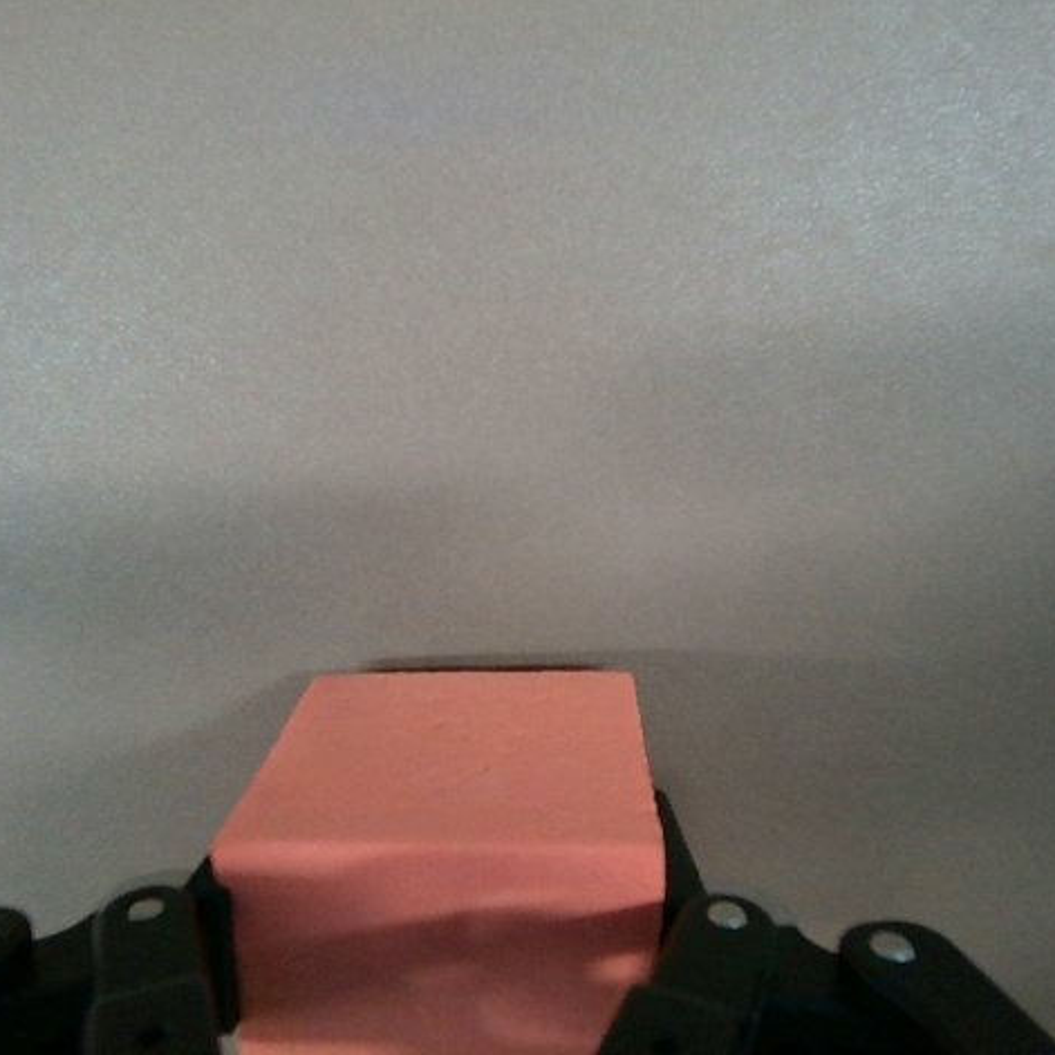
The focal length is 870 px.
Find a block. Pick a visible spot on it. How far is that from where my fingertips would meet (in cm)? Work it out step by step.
Where the fingertips would meet: at (463, 855), depth ~ 16.4 cm
Block: at (437, 859), depth ~ 11.1 cm
Ahead = object depth - fingertip depth = 11.1 - 16.4 = -5.3 cm
Right of the fingertips ~ 0.0 cm
Down from the fingertips ~ -2.0 cm
Total distance = sqrt(ahead**2 + right**2 + down**2) = sqrt((-5.3)**2 + 0.0**2 + (-2.0)**2) = 5.7 cm
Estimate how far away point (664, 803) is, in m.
0.153
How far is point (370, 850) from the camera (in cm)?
11.3
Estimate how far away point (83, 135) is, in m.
0.165
